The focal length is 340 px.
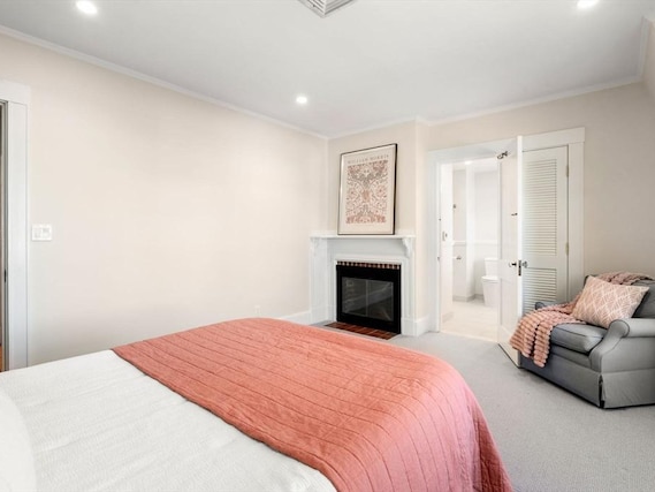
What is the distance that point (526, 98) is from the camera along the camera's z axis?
3.49m

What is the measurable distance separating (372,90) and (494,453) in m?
3.03

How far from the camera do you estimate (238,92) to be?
3.27m

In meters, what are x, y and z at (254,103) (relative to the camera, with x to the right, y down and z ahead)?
(-0.77, -1.51, 3.53)

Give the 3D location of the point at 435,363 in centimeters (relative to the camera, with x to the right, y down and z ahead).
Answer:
(46, 51, 146)

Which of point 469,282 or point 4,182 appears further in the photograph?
point 469,282

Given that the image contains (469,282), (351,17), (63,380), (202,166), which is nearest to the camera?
(63,380)

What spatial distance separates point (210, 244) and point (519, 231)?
3.00m

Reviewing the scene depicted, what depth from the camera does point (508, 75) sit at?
3.00 meters

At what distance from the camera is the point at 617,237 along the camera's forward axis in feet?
10.3

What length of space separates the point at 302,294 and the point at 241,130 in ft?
7.10

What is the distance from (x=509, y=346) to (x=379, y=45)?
3.04 metres

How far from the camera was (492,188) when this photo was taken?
6635 millimetres

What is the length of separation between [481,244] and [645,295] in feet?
13.9

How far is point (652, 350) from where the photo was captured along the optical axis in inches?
93.0

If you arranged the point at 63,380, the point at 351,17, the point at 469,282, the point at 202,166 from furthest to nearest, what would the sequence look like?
the point at 469,282
the point at 202,166
the point at 351,17
the point at 63,380

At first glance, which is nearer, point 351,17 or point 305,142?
point 351,17

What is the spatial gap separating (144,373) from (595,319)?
3.06 m

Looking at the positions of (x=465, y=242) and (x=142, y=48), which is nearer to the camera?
(x=142, y=48)

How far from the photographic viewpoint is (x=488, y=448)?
53.8 inches

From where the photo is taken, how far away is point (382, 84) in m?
3.15

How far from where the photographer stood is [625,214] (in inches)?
123

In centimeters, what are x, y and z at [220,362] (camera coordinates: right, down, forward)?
(-48, 52, 149)
